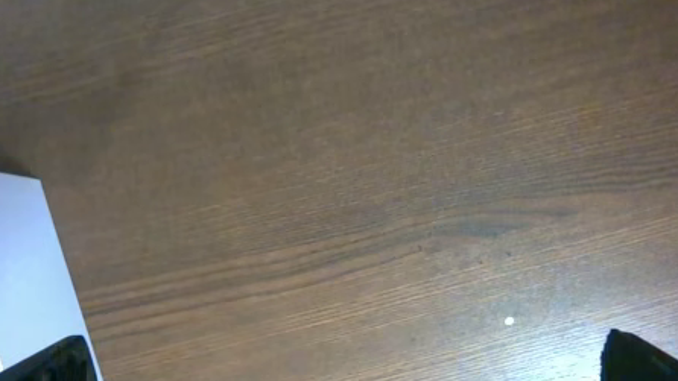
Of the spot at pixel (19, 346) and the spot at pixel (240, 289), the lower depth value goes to the spot at pixel (19, 346).
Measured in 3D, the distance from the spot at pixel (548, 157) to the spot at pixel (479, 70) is 77 millimeters.
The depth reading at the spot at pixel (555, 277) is 338 millimeters.
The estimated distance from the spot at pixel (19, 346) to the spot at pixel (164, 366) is 96 millimeters.
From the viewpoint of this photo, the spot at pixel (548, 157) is 345 millimeters away.
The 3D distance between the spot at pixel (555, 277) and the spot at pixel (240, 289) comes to 215 millimeters.
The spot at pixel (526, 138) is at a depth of 346 millimeters.
